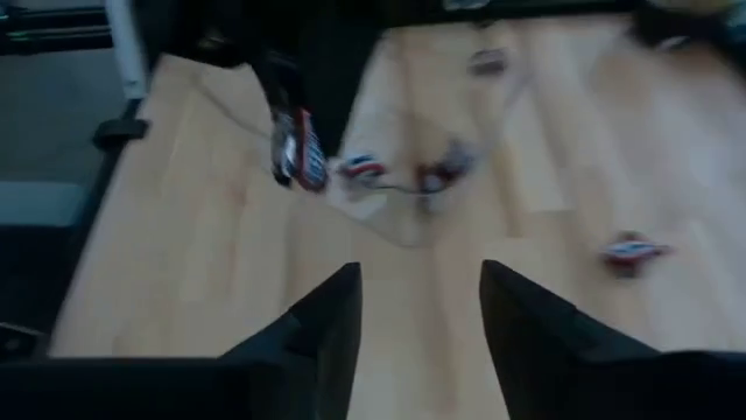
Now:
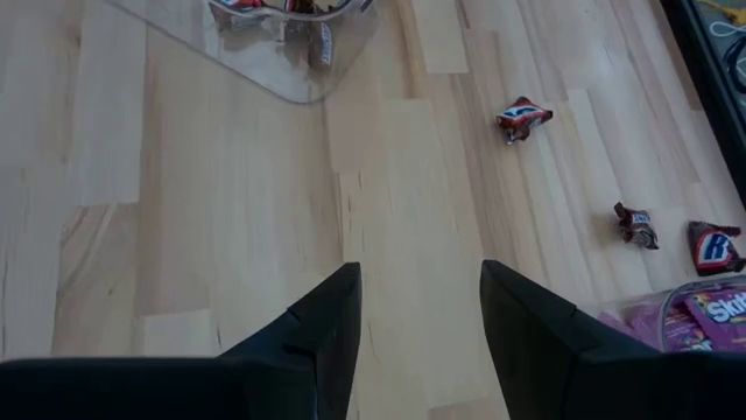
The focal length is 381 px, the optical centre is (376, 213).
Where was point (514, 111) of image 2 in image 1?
[625, 247]
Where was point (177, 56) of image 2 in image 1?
[314, 209]
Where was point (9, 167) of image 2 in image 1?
[191, 303]
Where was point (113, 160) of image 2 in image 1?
[262, 298]
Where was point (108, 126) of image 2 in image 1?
[260, 269]
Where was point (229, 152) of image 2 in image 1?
hidden
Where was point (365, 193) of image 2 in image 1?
[474, 331]
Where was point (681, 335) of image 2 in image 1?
out of view
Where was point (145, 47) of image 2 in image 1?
[290, 203]
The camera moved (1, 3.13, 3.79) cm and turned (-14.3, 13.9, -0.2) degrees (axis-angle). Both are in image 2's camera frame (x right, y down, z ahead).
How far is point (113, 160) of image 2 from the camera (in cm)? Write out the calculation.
Same point in image 1: (262, 298)
Lens distortion: small
Without the rotation = (262, 298) rotated by (14.3, -13.9, 0.2) degrees = (155, 204)
Disparity in y = 204 - 160 = 44 px
Pixels from centre = 204 - 213 = -9 px
Depth = (focal length * move down - pixels from centre * move ahead) / disparity = (381 * 3.13 - (-9) * 3.79) / 44 = (1192.53 - (-34.11)) / 44 = 1226.64 / 44 = 27.9 cm
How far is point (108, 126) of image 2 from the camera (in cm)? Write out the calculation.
Same point in image 1: (260, 269)
Lens distortion: small
Without the rotation = (260, 269) rotated by (14.3, -13.9, 0.2) degrees = (149, 173)
Disparity in y = 173 - 126 = 47 px
Pixels from centre = 173 - 213 = -40 px
Depth = (focal length * move down - pixels from centre * move ahead) / disparity = (381 * 3.13 - (-40) * 3.79) / 47 = (1192.53 - (-151.6)) / 47 = 1344.13 / 47 = 28.6 cm
